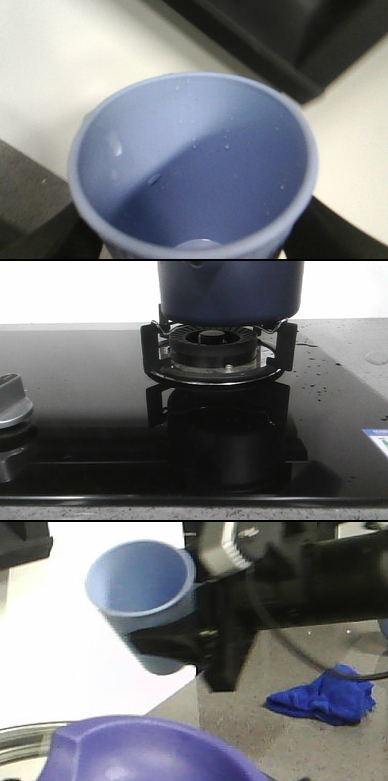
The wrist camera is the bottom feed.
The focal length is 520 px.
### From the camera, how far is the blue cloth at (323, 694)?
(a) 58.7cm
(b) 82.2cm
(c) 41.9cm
(b) 82.2cm

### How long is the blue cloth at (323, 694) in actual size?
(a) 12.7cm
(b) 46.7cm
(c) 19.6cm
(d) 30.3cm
(a) 12.7cm

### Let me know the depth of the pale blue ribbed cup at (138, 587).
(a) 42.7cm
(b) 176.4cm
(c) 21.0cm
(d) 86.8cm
(a) 42.7cm

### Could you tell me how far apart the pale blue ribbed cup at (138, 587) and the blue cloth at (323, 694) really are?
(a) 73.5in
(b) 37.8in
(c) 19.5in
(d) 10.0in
(c) 19.5in

